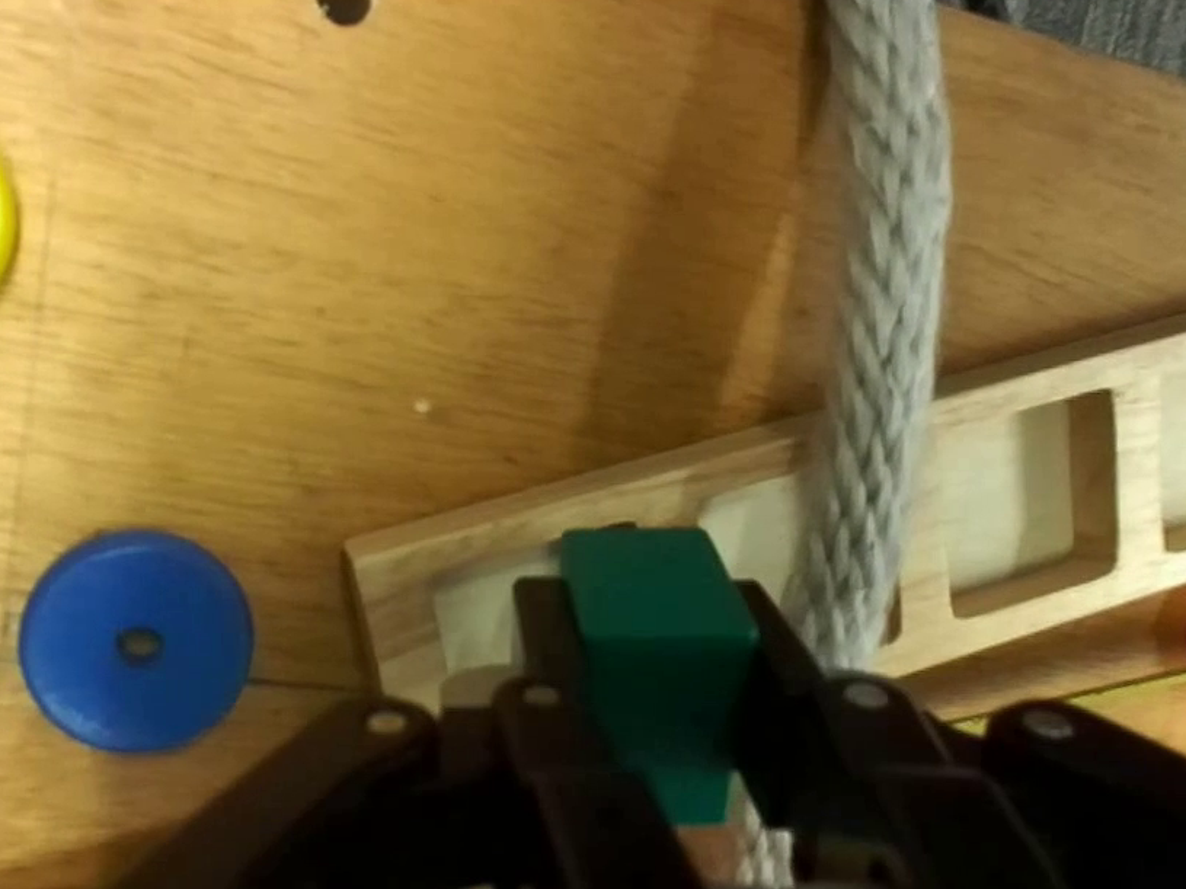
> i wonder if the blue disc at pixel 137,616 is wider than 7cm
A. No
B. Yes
A.
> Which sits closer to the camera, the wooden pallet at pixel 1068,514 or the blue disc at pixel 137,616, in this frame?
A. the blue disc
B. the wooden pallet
A.
